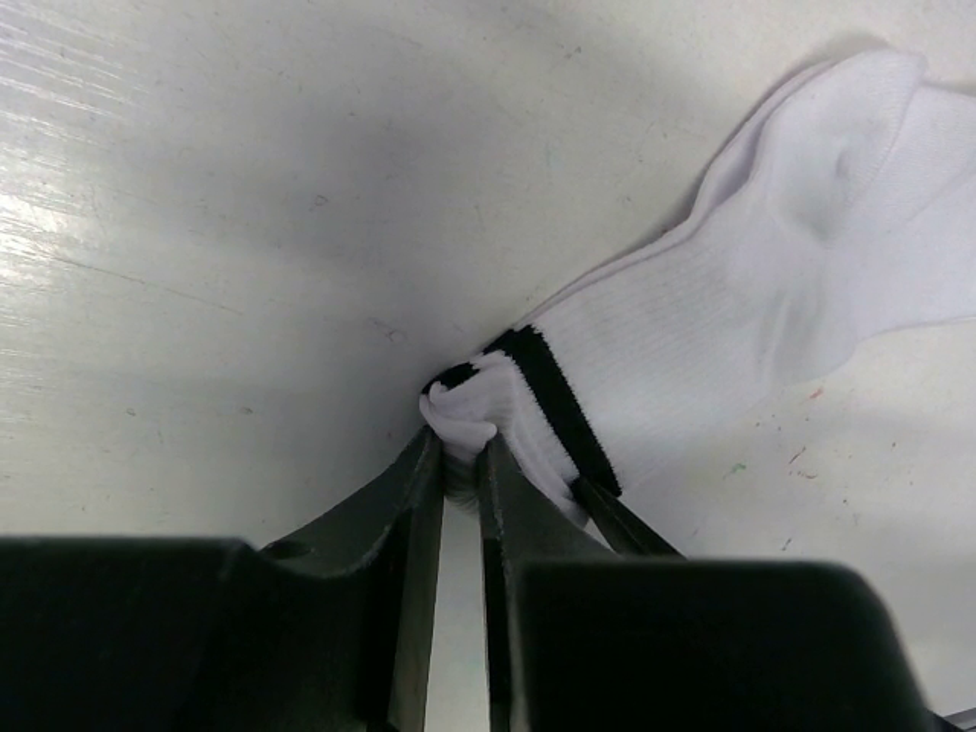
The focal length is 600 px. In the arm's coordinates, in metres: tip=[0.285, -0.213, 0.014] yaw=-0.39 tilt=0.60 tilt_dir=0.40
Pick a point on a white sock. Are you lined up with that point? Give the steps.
White sock: pixel (828, 232)
Where the gripper would land if lowered vertically: (460, 438)
Gap right in the image ≈ 0.118 m
Gap up in the image ≈ 0.041 m
Image right, in the arm's axes = (cos(yaw), sin(yaw)) = (cos(-0.39), sin(-0.39)) = (0.925, -0.380)
Image up, in the arm's axes = (-sin(yaw), cos(yaw)) = (0.380, 0.925)
Move = gap right × image right + gap up × image up = 0.118 × (0.925, -0.380) + 0.041 × (0.380, 0.925) = (0.125, -0.007) m
New position = tip + move = (0.285, -0.213) + (0.125, -0.007) = (0.410, -0.220) m
Length of the move = √(0.125² + (-0.007)²) = 0.125 m
Lined up (within 0.02 m)? 0.125 ≥ 0.02, so no
